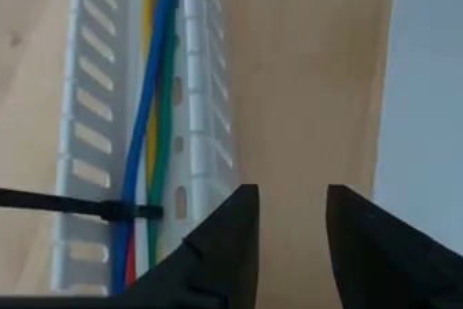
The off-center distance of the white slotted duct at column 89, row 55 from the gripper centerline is 8 centimetres to the left.
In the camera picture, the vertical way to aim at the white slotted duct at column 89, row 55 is up.
